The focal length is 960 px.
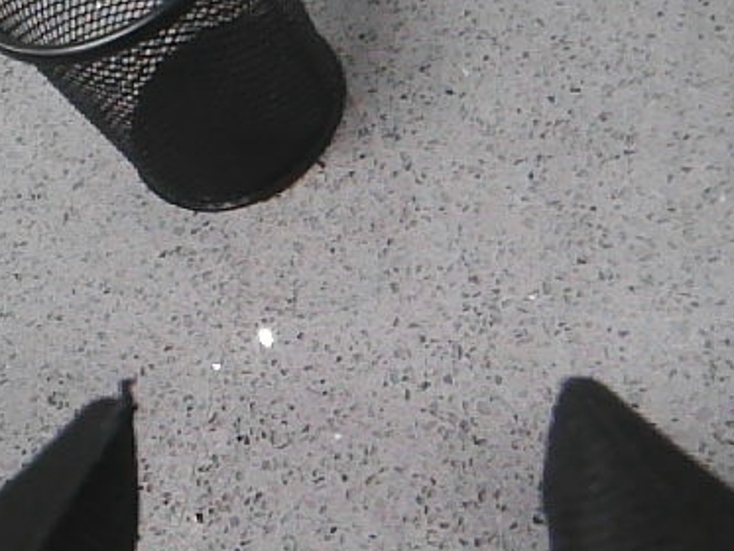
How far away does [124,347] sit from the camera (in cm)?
31.6

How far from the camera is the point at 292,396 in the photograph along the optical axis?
0.960ft

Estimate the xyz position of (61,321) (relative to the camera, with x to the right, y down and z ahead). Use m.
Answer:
(-0.103, 0.016, 0.327)

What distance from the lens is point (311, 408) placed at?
0.289 metres

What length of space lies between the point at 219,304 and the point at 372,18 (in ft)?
0.389

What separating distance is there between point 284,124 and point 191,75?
47mm

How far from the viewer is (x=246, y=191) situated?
321 mm

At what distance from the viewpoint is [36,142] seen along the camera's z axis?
14.39 inches

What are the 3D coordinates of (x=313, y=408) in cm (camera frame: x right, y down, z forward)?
(-1.6, 3.9, 28.9)

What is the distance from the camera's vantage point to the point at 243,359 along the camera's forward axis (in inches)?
11.90

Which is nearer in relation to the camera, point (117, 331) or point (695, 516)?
point (695, 516)

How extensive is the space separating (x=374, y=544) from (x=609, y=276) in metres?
0.099

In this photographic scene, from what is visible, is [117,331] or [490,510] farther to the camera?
[117,331]

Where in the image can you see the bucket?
(150, 0)

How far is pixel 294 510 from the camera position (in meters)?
0.278

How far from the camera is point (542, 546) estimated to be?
0.256m

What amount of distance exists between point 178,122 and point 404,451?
0.115 m

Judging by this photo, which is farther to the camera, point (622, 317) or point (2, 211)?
point (2, 211)
